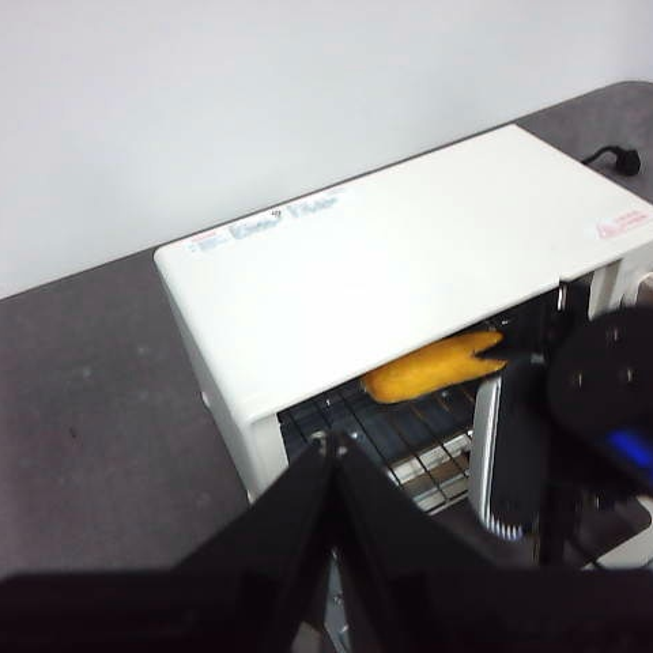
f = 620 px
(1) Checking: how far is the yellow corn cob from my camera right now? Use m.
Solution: 0.439 meters
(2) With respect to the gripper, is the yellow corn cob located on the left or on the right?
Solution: Right
